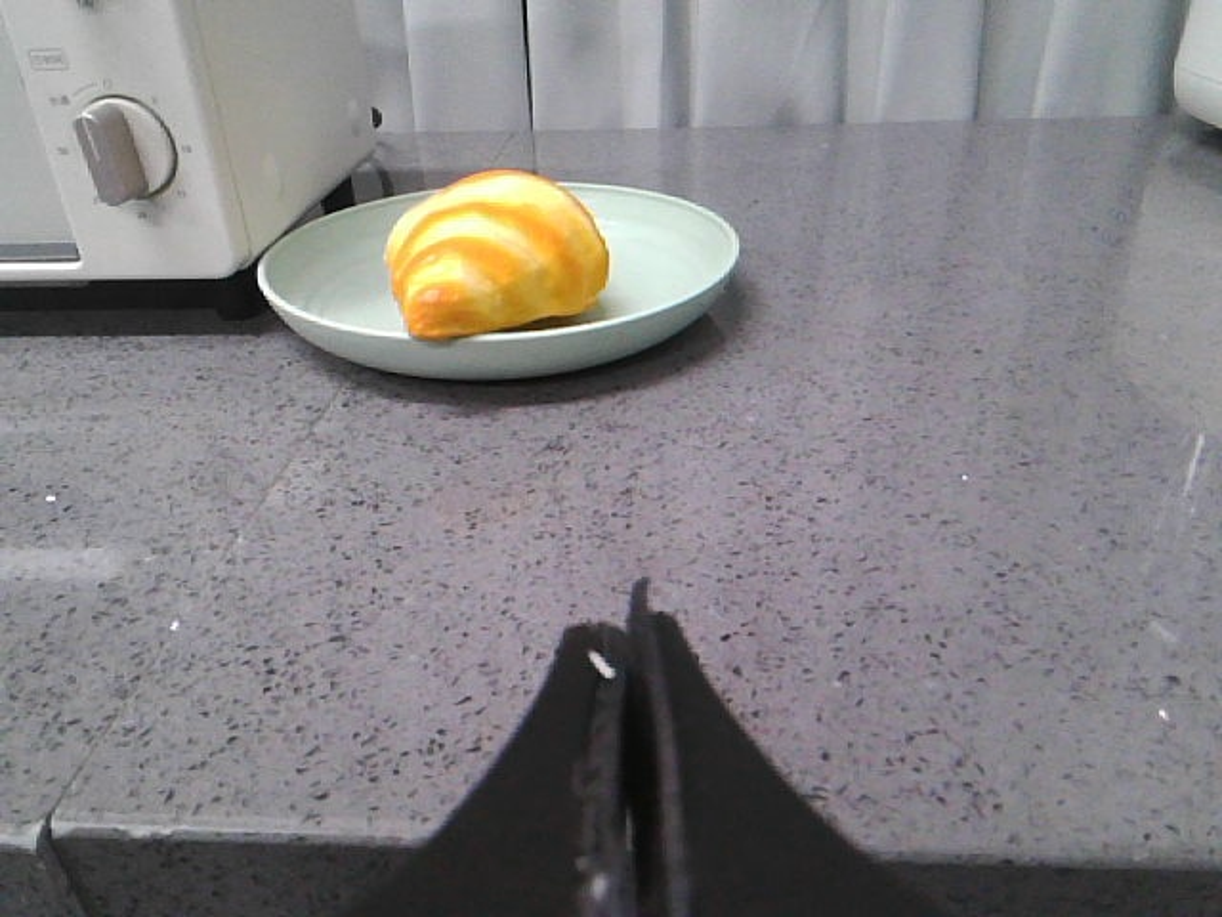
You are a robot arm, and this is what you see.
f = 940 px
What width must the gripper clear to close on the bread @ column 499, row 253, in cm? 7.5 centimeters.
